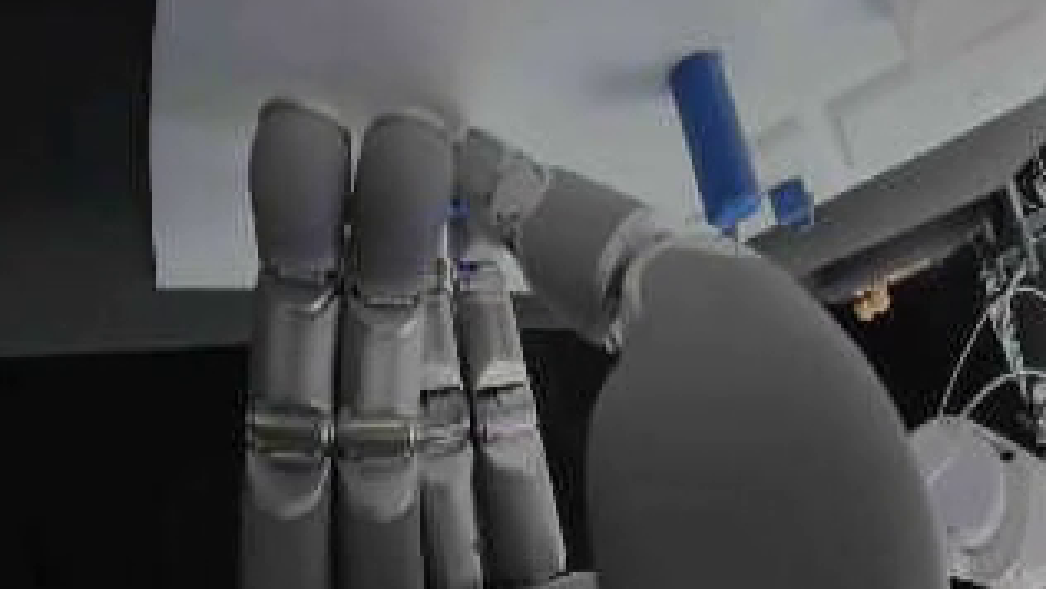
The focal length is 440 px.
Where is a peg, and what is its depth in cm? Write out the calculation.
Pixel: (719, 137)
Opposite edges: (692, 55), (737, 221)
Span in pixels = √((737 − 692)² + (221 − 55)²) = 172 px
Real span ≈ 4.0 cm
Depth = focal length × real span / span in pixels = 440 × 4.0 / 172 = 10.2 cm
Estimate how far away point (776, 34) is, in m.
0.12
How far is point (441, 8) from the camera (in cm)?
9.2
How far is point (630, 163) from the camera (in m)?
0.18
